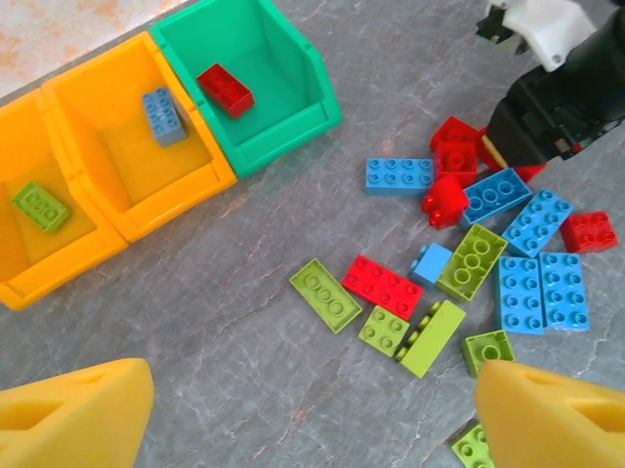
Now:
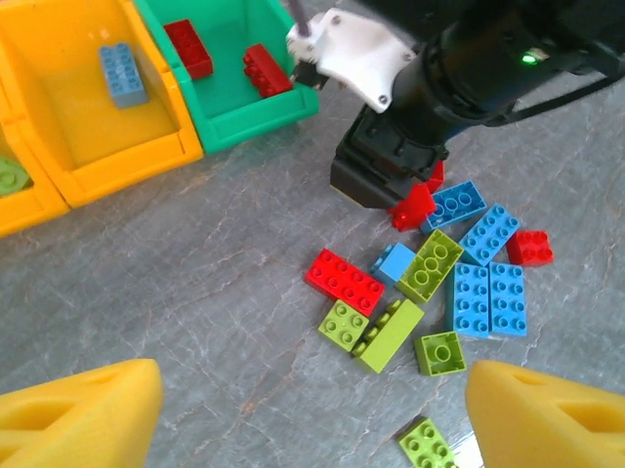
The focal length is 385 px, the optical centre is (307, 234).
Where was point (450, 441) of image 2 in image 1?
hidden
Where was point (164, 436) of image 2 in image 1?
[225, 443]
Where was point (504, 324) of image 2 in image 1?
[560, 318]
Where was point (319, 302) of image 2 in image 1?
[360, 309]
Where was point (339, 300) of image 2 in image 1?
[377, 306]
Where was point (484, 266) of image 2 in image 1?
[533, 257]
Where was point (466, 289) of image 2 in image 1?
[513, 284]
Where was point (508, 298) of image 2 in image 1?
[563, 290]
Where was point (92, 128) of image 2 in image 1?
[143, 168]
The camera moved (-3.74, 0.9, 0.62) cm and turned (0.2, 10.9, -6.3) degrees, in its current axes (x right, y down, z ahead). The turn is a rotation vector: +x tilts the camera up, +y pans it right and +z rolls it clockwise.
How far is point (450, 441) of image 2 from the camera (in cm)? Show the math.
Same point in image 1: hidden, so can't triangulate
Depth by eye ≈ 31.2 cm
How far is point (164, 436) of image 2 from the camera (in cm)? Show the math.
Same point in image 1: (225, 443)
Lens distortion: small
Without the rotation = (225, 443) rotated by (-0.2, -10.9, 6.3) degrees = (119, 444)
Shift in x = 119 − 164 = -45 px
Pixels from centre = 119 − 307 = -188 px
Depth = (focal length × move right − pixels from centre × move ahead) / shift = (385 × (-3.74) − (-188) × 0.62) / (-45) = (-1439.9 − (-116.56)) / (-45) = -1323.34 / (-45) = 29.4 cm
